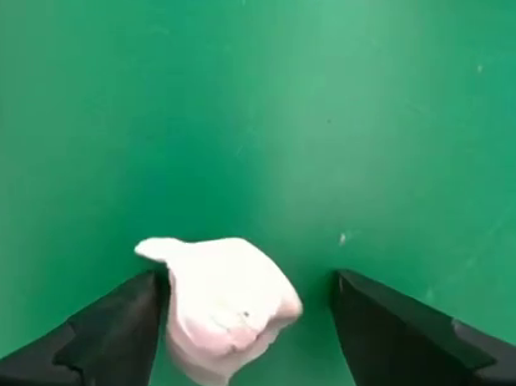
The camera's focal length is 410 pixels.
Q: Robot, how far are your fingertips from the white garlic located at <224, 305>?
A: approx 18 millimetres
